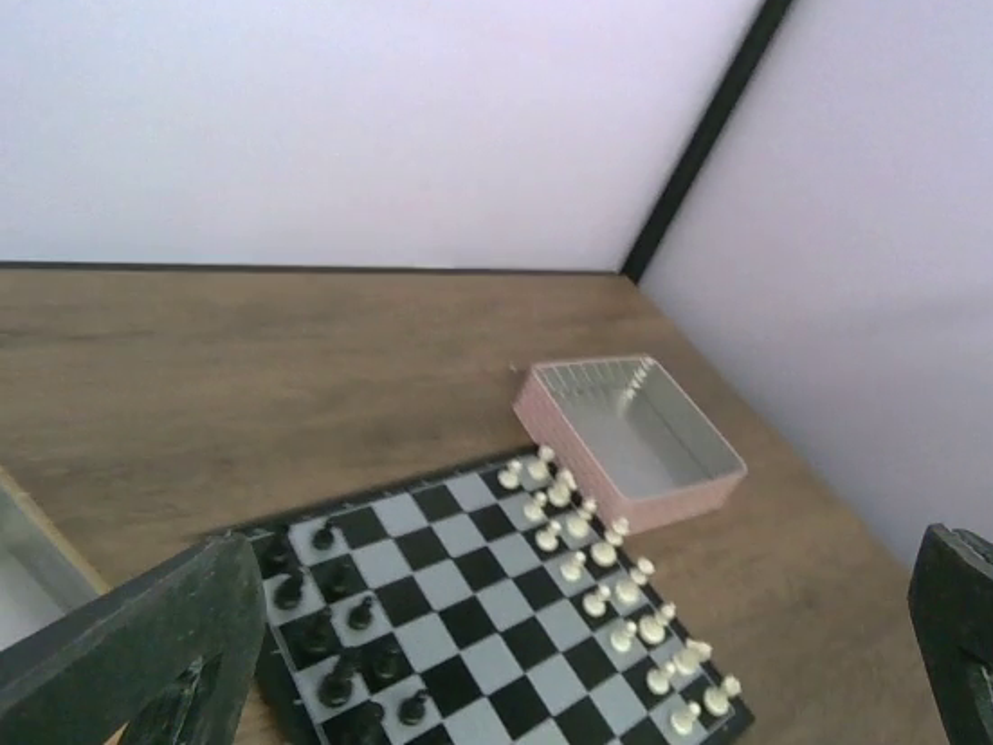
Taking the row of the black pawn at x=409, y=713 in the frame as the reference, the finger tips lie above it.
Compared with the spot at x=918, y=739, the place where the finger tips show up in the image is higher.
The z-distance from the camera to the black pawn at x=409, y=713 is 0.401 meters.
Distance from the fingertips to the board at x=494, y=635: 0.417 meters.
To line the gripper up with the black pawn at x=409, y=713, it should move 0.100 meters left and 0.302 meters down.
